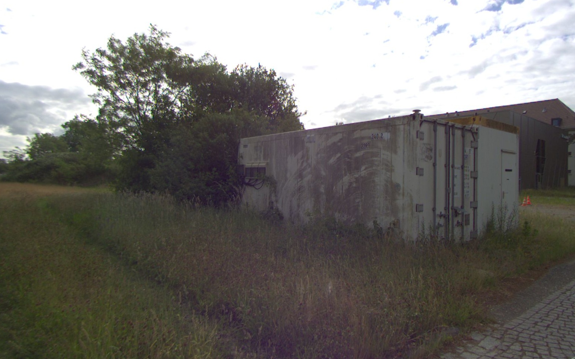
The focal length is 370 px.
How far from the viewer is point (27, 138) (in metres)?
60.7

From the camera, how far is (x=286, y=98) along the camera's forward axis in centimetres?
1858

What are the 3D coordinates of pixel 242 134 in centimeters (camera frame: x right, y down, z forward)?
(-151, -146, 1232)

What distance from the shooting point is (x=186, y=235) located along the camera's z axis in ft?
22.8

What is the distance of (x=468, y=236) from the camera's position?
25.3ft

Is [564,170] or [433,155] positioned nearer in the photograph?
[433,155]

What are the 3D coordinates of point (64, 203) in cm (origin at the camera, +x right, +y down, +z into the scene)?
(-713, 73, 1184)

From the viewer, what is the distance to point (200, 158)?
36.2 feet

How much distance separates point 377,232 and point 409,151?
1545mm

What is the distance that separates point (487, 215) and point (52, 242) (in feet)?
28.9

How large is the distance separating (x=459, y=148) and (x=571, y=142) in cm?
7952

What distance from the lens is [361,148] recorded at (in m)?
7.62

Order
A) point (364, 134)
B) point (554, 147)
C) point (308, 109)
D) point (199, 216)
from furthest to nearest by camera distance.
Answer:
point (554, 147) → point (308, 109) → point (199, 216) → point (364, 134)

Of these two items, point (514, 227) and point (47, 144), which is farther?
point (47, 144)

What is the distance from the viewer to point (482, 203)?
324 inches

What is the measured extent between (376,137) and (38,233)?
6574 millimetres

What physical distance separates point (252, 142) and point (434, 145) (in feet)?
17.2

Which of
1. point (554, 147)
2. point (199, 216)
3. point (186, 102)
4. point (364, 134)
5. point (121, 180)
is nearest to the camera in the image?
point (364, 134)

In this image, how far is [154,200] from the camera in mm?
9306

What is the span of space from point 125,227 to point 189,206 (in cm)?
200

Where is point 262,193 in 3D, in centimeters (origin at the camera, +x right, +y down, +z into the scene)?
(-69, 36, 1027)

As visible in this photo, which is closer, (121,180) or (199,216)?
(199,216)

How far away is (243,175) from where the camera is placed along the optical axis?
10783 mm
